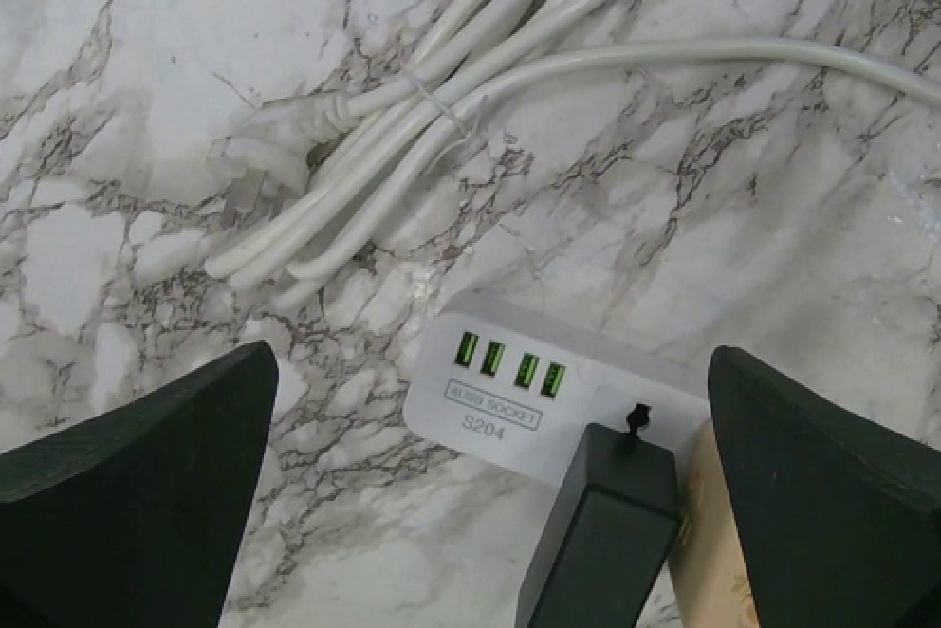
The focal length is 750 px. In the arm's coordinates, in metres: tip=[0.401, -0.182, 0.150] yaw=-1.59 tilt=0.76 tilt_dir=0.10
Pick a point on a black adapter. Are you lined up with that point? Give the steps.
Black adapter: pixel (598, 564)
Going straight down, the gripper lands at: (545, 277)
Gap right in the picture: about 0.021 m
Gap up in the picture: about -0.075 m
Picture right, in the arm's axes = (cos(yaw), sin(yaw)) = (cos(-1.59), sin(-1.59)) = (-0.019, -1.000)
Picture up, in the arm's axes = (-sin(yaw), cos(yaw)) = (1.000, -0.019)
Move = gap right * picture right + gap up * picture up = 0.021 * (-0.019, -1.000) + (-0.075) * (1.000, -0.019) = (-0.075, -0.020) m
Target = tip + move = (0.401, -0.182) + (-0.075, -0.020) = (0.326, -0.202) m
Length of the move = sqrt((-0.075)^2 + (-0.020)^2) = 0.078 m
Lined up (within 0.02 m)? 0.078 >= 0.02, so no
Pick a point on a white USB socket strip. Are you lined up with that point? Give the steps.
White USB socket strip: pixel (499, 384)
Going straight down, the gripper lands at: (545, 277)
Gap right in the picture: about -0.013 m
Gap up in the picture: about -0.033 m
Picture right, in the arm's axes = (cos(yaw), sin(yaw)) = (cos(-1.59), sin(-1.59)) = (-0.019, -1.000)
Picture up, in the arm's axes = (-sin(yaw), cos(yaw)) = (1.000, -0.019)
Move = gap right * picture right + gap up * picture up = -0.013 * (-0.019, -1.000) + (-0.033) * (1.000, -0.019) = (-0.033, 0.014) m
Target = tip + move = (0.401, -0.182) + (-0.033, 0.014) = (0.368, -0.168) m
Length of the move = sqrt((-0.033)^2 + 0.014^2) = 0.036 m
Lined up (within 0.02 m)? 0.036 >= 0.02, so no
